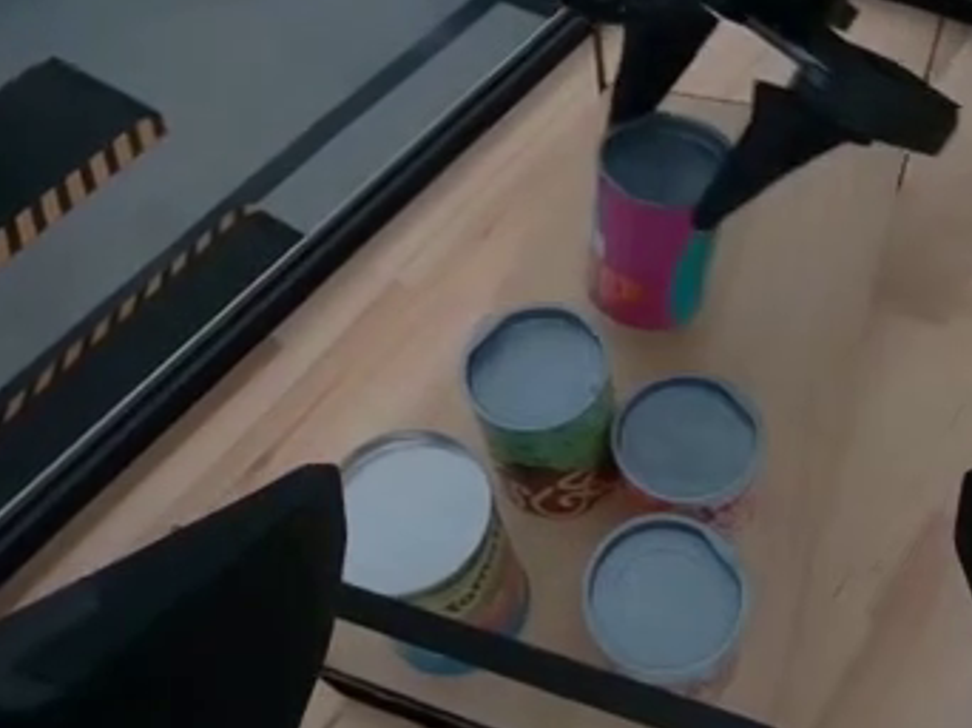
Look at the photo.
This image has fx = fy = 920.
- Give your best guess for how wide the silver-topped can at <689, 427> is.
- 2.5 in
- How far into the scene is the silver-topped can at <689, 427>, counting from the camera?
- 15.6 in
